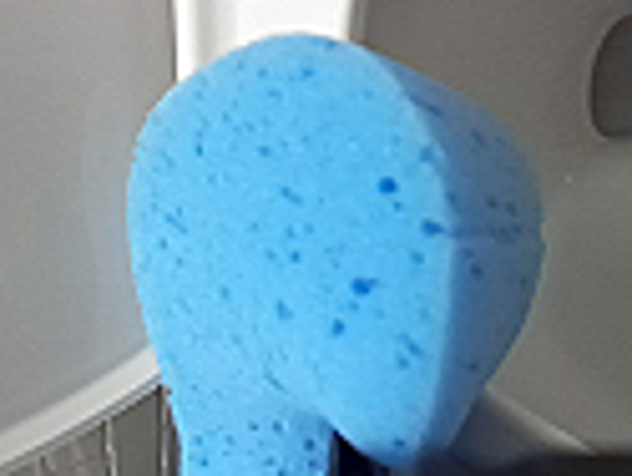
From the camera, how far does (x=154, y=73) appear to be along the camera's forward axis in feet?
0.683

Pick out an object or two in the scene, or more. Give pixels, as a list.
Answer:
- sponge (341,255)

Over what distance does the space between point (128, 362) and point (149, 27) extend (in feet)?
0.544

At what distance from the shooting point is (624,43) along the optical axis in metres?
0.308

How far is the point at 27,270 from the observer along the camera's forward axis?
20.7 centimetres

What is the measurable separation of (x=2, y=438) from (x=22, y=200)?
0.370 ft

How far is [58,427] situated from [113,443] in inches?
18.13

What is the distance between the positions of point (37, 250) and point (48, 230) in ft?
0.036

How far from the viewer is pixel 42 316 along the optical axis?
0.697 feet

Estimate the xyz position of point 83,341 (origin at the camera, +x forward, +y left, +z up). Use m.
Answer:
(0.221, 0.120, -0.053)

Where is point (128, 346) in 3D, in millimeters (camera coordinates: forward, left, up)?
(229, 99, -58)

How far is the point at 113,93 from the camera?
205 mm

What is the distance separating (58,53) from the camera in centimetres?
19.2

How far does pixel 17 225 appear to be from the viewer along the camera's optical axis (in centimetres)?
20.2

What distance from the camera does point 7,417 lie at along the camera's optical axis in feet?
0.671
